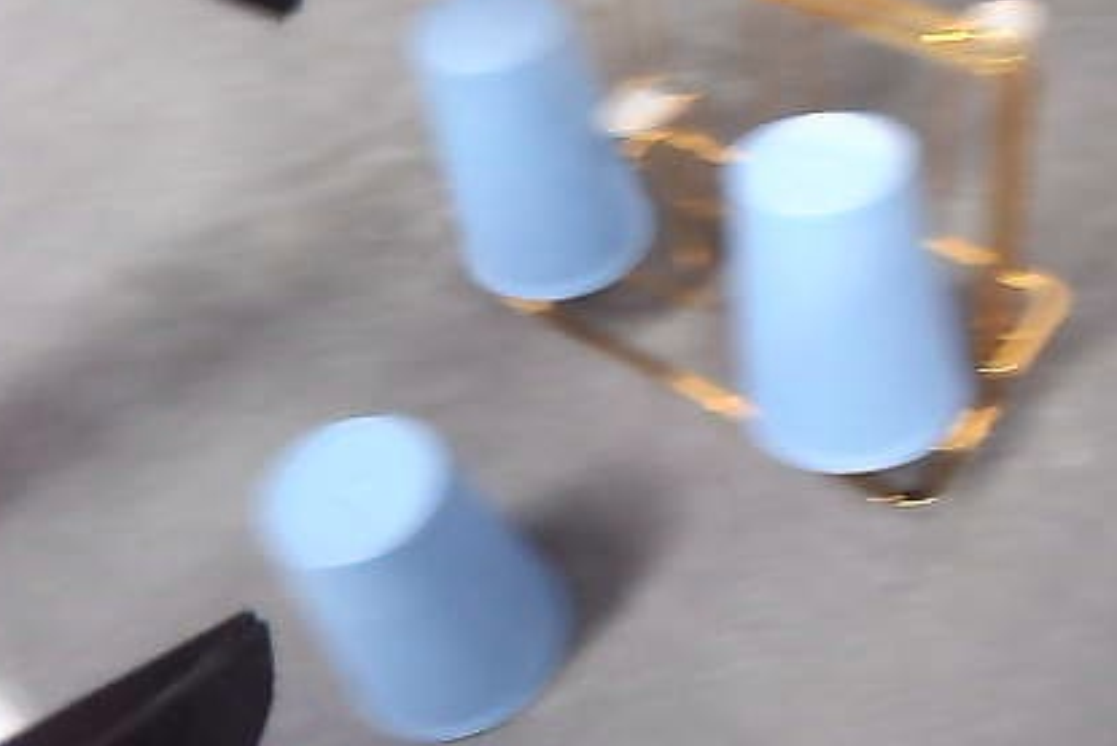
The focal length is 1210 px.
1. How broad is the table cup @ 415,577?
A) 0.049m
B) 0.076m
B) 0.076m
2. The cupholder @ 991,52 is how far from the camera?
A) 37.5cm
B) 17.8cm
A) 37.5cm
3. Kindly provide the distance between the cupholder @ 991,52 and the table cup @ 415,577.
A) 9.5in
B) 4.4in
A) 9.5in
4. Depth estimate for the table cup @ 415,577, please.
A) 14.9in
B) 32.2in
A) 14.9in
